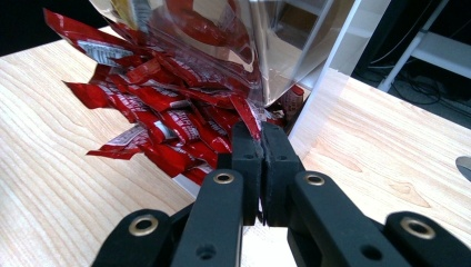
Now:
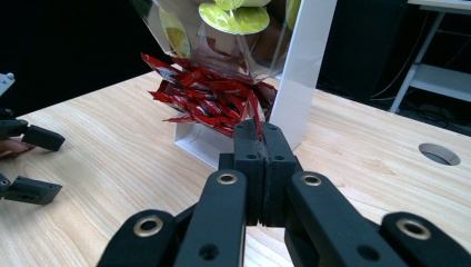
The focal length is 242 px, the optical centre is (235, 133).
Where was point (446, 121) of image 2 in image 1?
[437, 95]
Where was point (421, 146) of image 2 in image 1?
[457, 160]
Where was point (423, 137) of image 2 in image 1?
[460, 147]
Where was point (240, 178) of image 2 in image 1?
on the gripper
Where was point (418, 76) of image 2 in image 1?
[422, 44]
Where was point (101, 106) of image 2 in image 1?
[32, 75]
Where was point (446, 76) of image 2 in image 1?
[450, 47]
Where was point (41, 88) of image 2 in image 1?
out of view
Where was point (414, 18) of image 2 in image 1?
out of view
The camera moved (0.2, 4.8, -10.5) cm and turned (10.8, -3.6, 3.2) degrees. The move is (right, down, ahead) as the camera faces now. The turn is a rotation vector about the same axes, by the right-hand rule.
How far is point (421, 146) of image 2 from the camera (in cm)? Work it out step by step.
Same point in image 1: (457, 160)
Lens distortion: small
Without the rotation = (457, 160) rotated by (-10.8, 3.6, -3.2) degrees = (498, 197)
Parallax in x = 498 - 421 = 77 px
Pixels from centre = 498 - 235 = 263 px
Depth = (focal length * move right - pixels from centre * move ahead) / parallax = (242 * 0.2 - 263 * (-10.5)) / 77 = (48.4 - (-2761.5)) / 77 = 2809.9 / 77 = 36.5 cm
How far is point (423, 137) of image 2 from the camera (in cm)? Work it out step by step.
Same point in image 1: (460, 147)
Lens distortion: small
Without the rotation = (460, 147) rotated by (-10.8, 3.6, -3.2) degrees = (498, 182)
Parallax in x = 498 - 423 = 75 px
Pixels from centre = 498 - 235 = 263 px
Depth = (focal length * move right - pixels from centre * move ahead) / parallax = (242 * 0.2 - 263 * (-10.5)) / 75 = (48.4 - (-2761.5)) / 75 = 2809.9 / 75 = 37.5 cm
